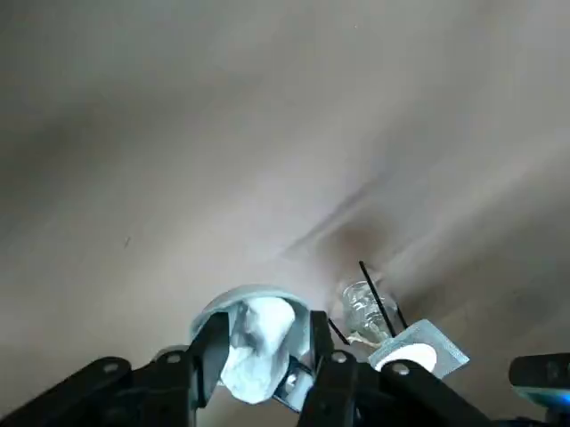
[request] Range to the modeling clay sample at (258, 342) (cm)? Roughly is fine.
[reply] It's about 15 centimetres away.
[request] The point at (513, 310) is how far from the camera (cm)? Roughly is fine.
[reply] Approximately 63 centimetres.
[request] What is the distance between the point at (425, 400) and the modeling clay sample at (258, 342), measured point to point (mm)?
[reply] 81 millimetres or so.
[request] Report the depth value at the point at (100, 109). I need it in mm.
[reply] About 321 millimetres.
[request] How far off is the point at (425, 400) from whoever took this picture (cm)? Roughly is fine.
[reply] 9 centimetres from the camera.
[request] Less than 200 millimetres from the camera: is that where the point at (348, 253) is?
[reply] no
